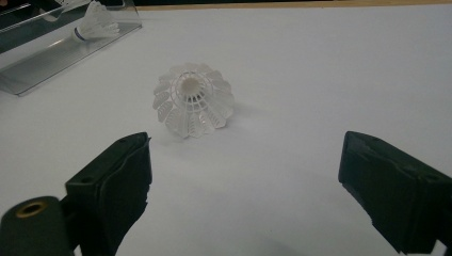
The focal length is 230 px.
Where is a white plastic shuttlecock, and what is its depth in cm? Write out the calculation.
Location: (193, 100)
Opposite edges: (158, 112), (229, 86)
Span in pixels = sqrt((229 - 158)^2 + (112 - 86)^2) = 76 px
True span: about 6.2 cm
Depth = focal length * true span / span in pixels = 230 * 6.2 / 76 = 18.8 cm
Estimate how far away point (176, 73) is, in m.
0.182
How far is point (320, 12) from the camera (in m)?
0.368
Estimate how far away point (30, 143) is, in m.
0.235
